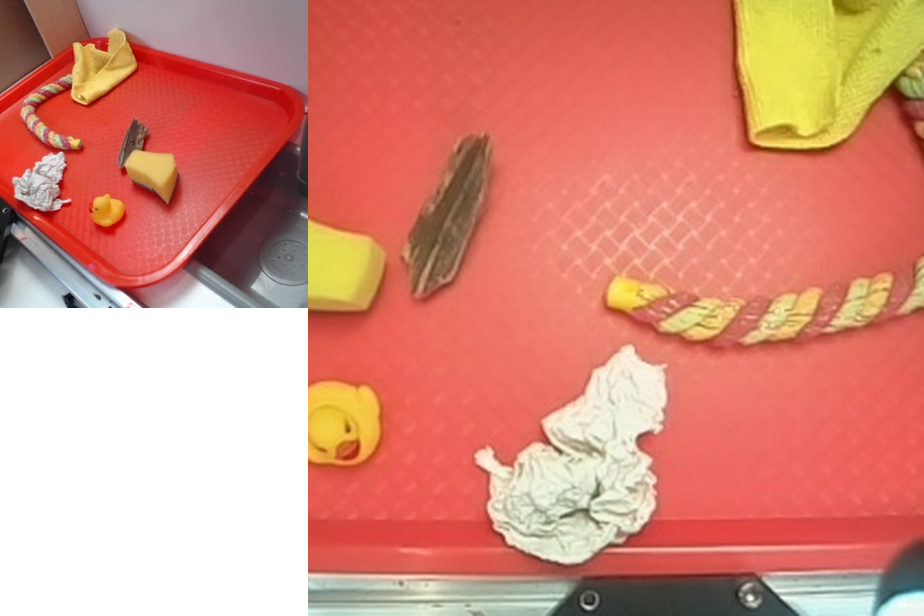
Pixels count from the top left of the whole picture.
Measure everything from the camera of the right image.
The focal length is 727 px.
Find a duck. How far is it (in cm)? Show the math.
Location: (337, 419)
Endpoints: (339, 382), (339, 466)
Size in pixels = 466 - 382 = 84 px
Physical size ~ 3.1 cm
Distance from the camera = focal length * physical size / size in pixels = 727 * 3.1 / 84 = 26.8 cm
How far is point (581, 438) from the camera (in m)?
0.266
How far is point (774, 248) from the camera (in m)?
0.294
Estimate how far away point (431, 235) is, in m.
0.277
